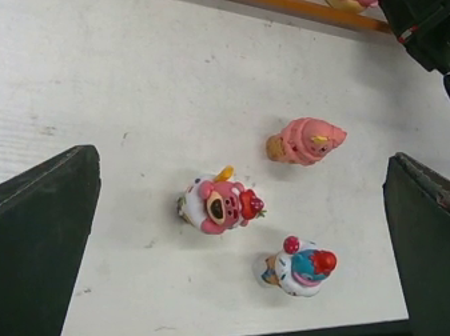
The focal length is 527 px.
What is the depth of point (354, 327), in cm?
45.1
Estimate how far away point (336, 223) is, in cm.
46.9
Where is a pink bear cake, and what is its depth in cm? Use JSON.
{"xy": [222, 203], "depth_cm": 33.2}
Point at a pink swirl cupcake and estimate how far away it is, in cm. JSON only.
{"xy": [304, 140], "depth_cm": 39.9}
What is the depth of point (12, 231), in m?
0.098
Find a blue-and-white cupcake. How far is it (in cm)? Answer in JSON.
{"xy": [301, 268], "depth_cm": 35.9}
